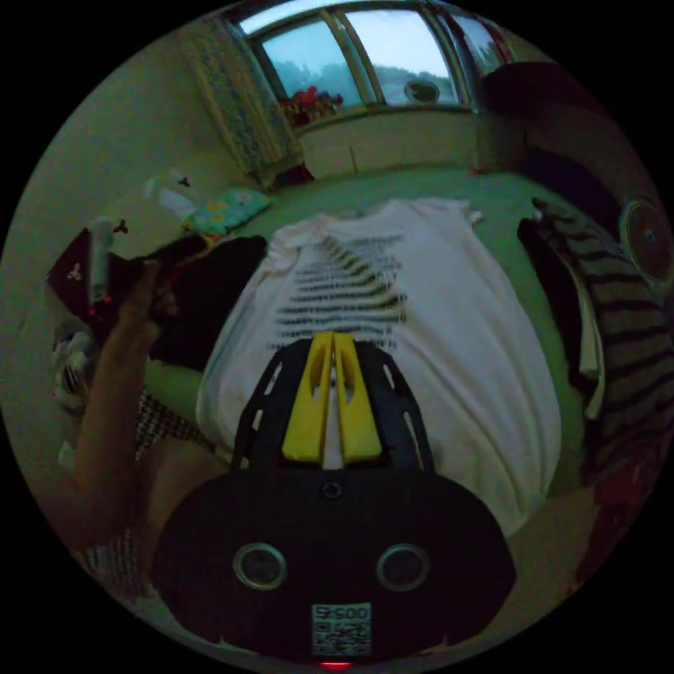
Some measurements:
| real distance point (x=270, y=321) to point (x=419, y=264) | 13.0 in. |
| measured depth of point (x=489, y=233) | 14.1 in. |
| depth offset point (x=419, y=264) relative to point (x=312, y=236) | -7.9 in. |
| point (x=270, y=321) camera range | 16.0 in. |
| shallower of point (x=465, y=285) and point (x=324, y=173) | Point (x=465, y=285). |
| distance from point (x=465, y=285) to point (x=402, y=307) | 4.9 in. |
